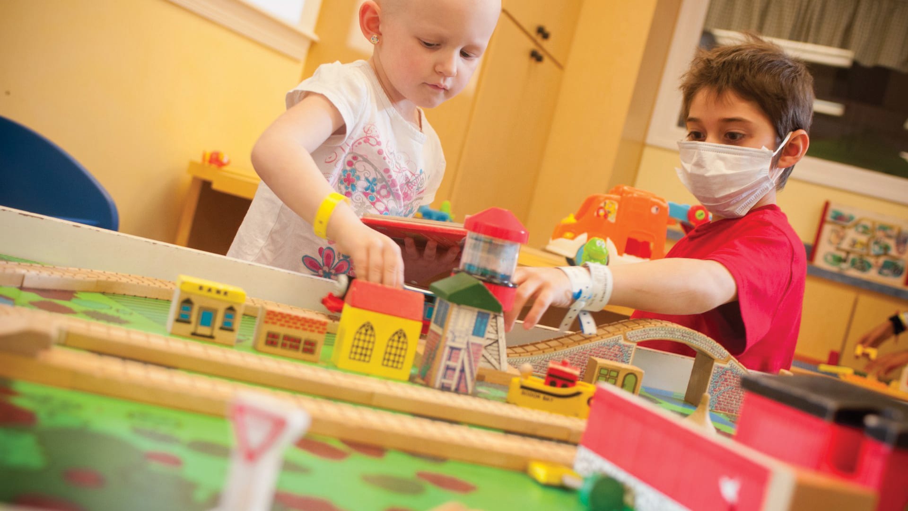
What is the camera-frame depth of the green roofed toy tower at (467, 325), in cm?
67.7
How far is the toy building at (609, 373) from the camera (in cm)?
86.1
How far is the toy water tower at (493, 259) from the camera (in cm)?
72.9
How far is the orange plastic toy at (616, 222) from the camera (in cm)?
204.3
